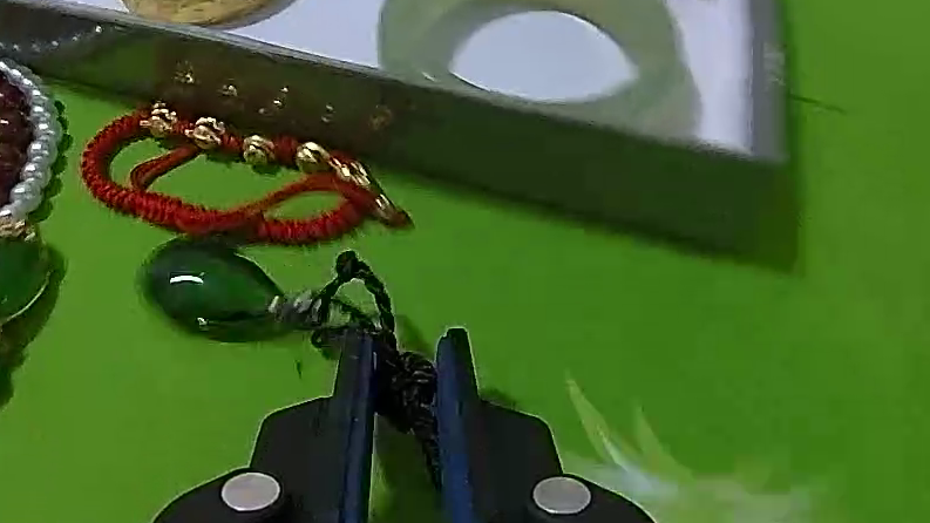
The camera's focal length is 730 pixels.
- answer left or right: which way must the green drop pendant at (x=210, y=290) move to be horizontally centred in the image?
- right
- With fingers that open to 4 cm, is the green drop pendant narrow enough for the gripper to close around it? (yes/no)
- yes
